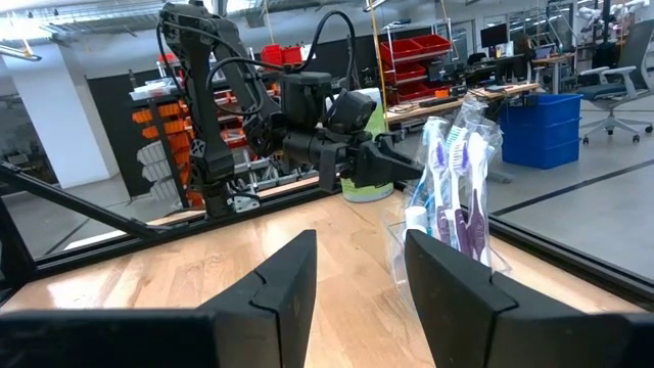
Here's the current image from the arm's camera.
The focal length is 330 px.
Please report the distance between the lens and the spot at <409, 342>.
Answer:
0.31m.
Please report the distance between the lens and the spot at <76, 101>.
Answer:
4.66m.
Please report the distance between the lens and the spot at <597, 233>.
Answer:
1.87m.
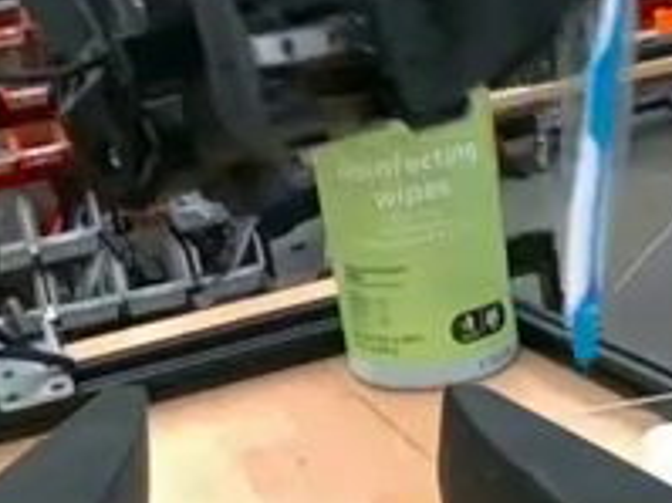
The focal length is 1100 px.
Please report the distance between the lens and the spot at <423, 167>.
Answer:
0.63m.
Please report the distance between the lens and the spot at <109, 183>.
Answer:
0.50m.
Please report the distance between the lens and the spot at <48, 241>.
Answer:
2.24m.
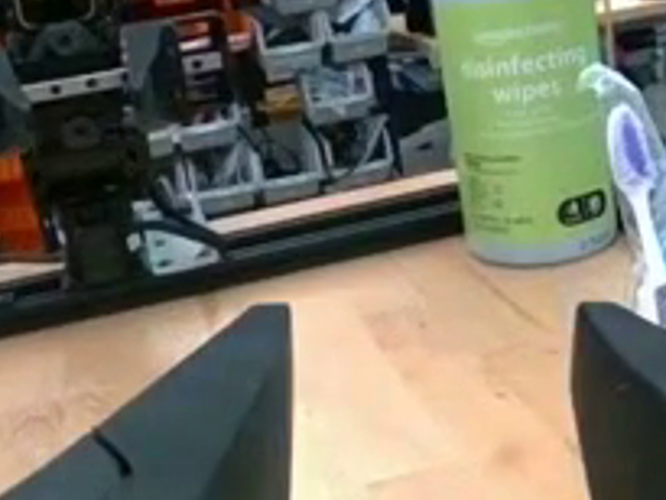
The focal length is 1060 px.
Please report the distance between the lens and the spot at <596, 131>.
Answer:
0.70m.
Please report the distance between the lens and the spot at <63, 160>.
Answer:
0.73m.
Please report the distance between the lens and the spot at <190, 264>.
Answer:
0.77m.
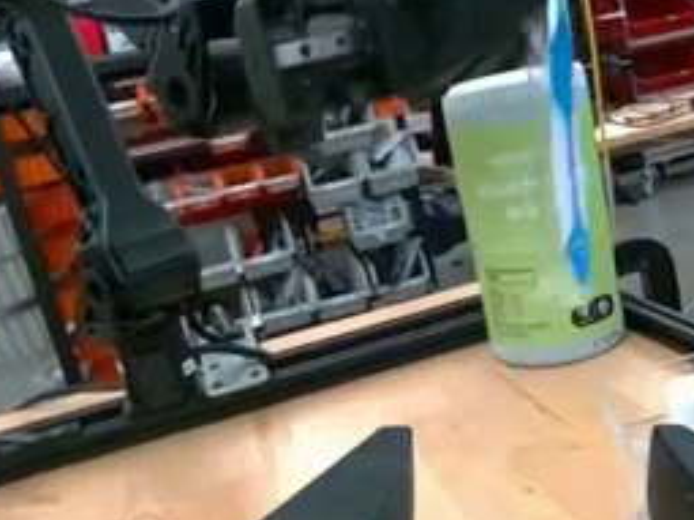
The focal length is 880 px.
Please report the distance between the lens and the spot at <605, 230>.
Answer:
0.64m.
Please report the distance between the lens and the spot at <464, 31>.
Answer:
0.39m.
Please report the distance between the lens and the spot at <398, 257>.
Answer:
2.46m.
